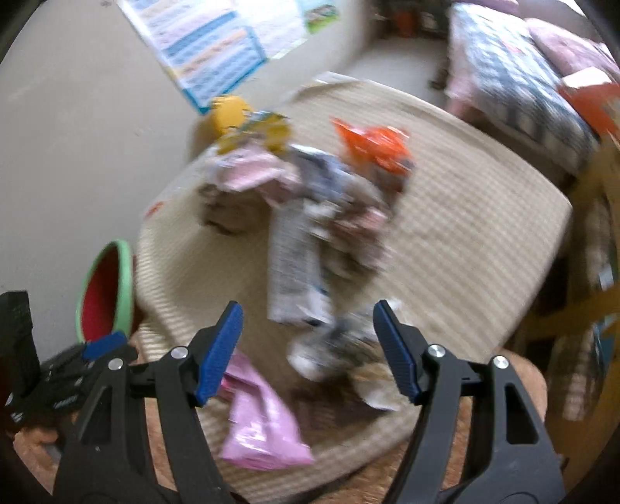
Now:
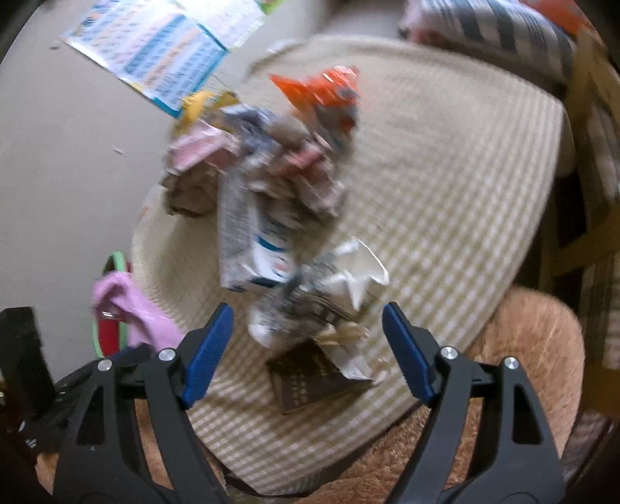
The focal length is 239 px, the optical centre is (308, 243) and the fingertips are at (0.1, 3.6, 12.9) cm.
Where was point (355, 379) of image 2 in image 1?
[375, 408]
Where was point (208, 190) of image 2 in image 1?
[248, 212]
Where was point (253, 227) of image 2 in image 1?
[311, 271]
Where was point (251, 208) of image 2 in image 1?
[309, 252]
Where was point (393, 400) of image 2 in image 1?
[401, 427]
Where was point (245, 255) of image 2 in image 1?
[301, 296]
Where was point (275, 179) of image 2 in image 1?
[338, 231]
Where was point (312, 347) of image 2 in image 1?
[344, 380]
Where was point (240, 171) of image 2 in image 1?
[304, 214]
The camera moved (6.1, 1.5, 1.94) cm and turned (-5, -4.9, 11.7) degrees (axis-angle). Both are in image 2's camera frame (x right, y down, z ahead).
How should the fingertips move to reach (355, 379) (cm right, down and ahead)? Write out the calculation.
In image 1: (375, 408)
Lens distortion: too large to triangulate
Depth by eye ~ 13.2 cm
Right of the camera ~ 3.0 cm
Down from the camera ~ 8.7 cm
Offset = (right, down, depth) - fingertips = (3.0, 8.7, 13.2) - (0.1, 3.6, 12.9) = (2.9, 5.1, 0.3) cm
Would the fingertips close on that exact spot? no
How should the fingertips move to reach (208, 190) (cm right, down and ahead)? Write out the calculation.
In image 1: (248, 212)
Lens distortion: too large to triangulate
Depth by eye ~ 25.2 cm
Right of the camera ~ -11.5 cm
Down from the camera ~ -6.0 cm
Offset = (right, down, depth) - fingertips = (-11.5, -6.0, 25.2) - (0.1, 3.6, 12.9) = (-11.6, -9.6, 12.3) cm
Would the fingertips close on that exact spot? no
